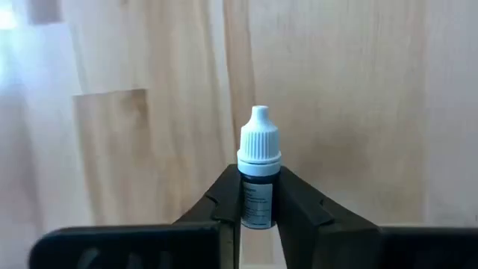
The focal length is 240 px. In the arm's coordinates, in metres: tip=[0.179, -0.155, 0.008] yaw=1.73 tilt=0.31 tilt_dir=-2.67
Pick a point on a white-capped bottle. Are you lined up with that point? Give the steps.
White-capped bottle: at (259, 168)
Where the gripper would land: (262, 179)
Gap right in the picture ≈ -0.001 m
Gap up in the picture ≈ 0.009 m
Picture right, in the arm's axes = (cos(yaw), sin(yaw)) = (cos(1.73), sin(1.73)) = (-0.159, 0.987)
Picture up, in the arm's axes = (-sin(yaw), cos(yaw)) = (-0.987, -0.159)
Move = gap right · picture right + gap up · picture up = -0.001 · (-0.159, 0.987) + 0.009 · (-0.987, -0.159) = (-0.009, -0.002) m
Target = tip + move = (0.179, -0.155) + (-0.009, -0.002) = (0.170, -0.157) m
Distance to move = √((-0.009)² + (-0.002)²) = 0.009 m
Lined up (within 0.02 m)? 0.009 < 0.02, so yes
